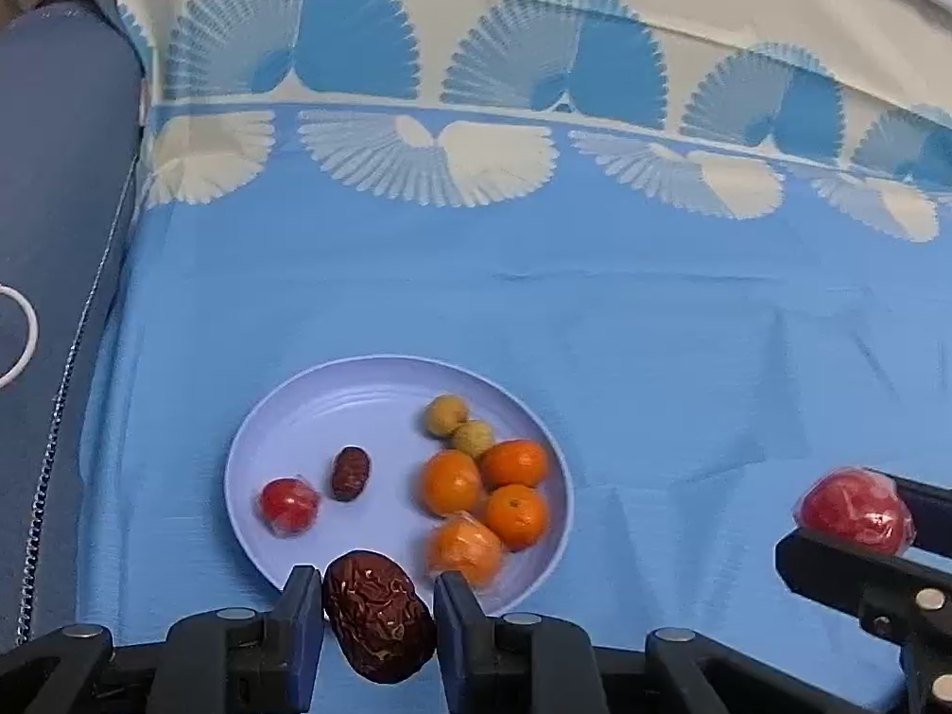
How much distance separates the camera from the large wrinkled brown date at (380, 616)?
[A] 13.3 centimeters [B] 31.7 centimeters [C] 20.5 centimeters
[A] 13.3 centimeters
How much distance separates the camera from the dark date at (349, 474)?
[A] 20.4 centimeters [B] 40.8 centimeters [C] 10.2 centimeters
[B] 40.8 centimeters
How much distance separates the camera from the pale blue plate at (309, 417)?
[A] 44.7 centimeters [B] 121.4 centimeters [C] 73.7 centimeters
[A] 44.7 centimeters
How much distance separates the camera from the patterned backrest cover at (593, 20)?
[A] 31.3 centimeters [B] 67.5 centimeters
[B] 67.5 centimeters
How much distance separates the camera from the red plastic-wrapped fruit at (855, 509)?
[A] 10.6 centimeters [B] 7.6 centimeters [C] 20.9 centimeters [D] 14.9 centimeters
[D] 14.9 centimeters
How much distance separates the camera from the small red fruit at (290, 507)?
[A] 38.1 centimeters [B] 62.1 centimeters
[A] 38.1 centimeters
